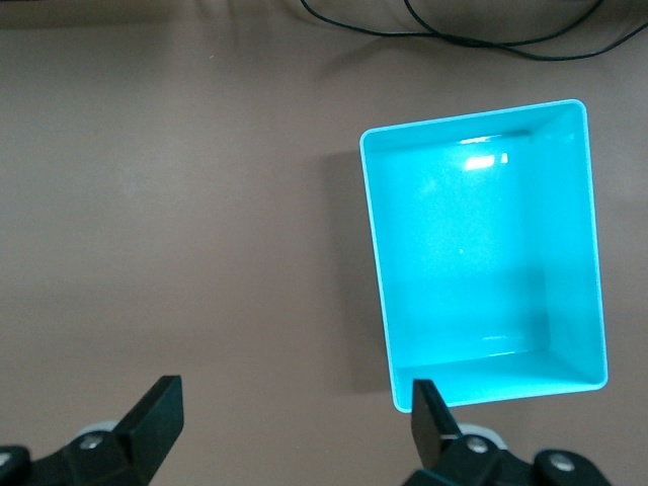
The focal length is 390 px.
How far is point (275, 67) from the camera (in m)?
0.52
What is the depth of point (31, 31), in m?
0.53
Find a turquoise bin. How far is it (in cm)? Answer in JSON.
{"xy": [480, 197], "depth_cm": 52.2}
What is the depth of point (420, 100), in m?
0.52
